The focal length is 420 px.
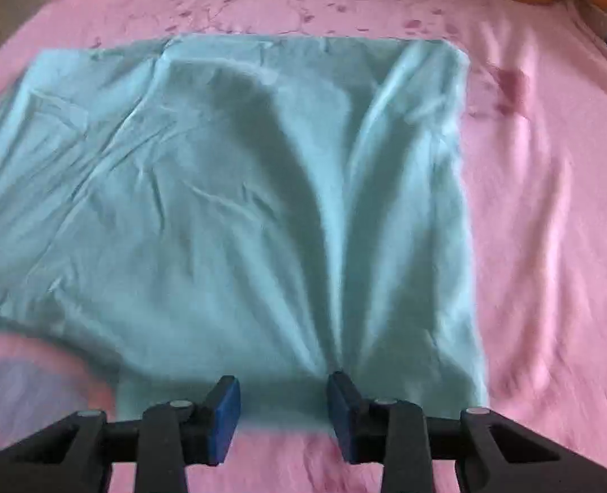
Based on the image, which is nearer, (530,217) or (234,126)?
(530,217)

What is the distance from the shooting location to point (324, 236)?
187 mm

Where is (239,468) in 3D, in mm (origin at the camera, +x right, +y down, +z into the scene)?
(-24, 84, 143)

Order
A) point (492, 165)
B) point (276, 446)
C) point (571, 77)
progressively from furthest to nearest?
point (571, 77) > point (492, 165) > point (276, 446)

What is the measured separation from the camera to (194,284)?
18.1cm

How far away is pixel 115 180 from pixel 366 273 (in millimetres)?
149

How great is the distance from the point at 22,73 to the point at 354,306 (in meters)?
0.353

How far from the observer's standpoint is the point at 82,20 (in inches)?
14.27

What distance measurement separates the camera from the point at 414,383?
0.149m

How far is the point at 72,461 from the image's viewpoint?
0.196 ft

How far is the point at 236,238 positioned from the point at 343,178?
0.059 metres

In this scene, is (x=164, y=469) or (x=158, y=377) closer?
(x=164, y=469)

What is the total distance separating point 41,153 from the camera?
0.245 m

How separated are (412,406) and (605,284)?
5.65 inches

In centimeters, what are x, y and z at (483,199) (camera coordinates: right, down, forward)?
(8.9, -2.5, 19.5)

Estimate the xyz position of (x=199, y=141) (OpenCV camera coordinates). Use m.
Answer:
(-0.058, -0.060, 0.229)

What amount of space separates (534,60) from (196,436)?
311 millimetres

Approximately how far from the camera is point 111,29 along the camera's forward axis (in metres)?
0.332

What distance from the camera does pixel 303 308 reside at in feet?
0.561

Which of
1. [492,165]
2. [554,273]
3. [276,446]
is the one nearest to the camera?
[276,446]

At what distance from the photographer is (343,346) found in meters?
0.161

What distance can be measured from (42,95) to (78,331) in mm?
229
